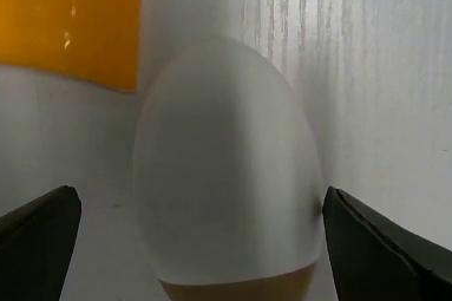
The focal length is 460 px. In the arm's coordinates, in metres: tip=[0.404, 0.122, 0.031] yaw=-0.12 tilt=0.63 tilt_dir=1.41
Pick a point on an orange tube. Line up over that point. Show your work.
Orange tube: at (50, 7)
Going straight down, the gripper lands at: (200, 198)
Error right in the picture ≈ -0.044 m
Error up in the picture ≈ 0.059 m
Picture right, in the arm's axes = (cos(yaw), sin(yaw)) = (cos(-0.12), sin(-0.12)) = (0.993, -0.120)
Picture up, in the arm's axes = (-sin(yaw), cos(yaw)) = (0.120, 0.993)
Move = error right × picture right + error up × picture up = -0.044 × (0.993, -0.120) + 0.059 × (0.120, 0.993) = (-0.037, 0.064) m
Goal = tip + move = (0.404, 0.122) + (-0.037, 0.064) = (0.367, 0.186) m
Length of the move = √((-0.037)² + 0.064²) = 0.074 m
Lined up already (within 0.02 m)? 0.074 ≥ 0.02, so no
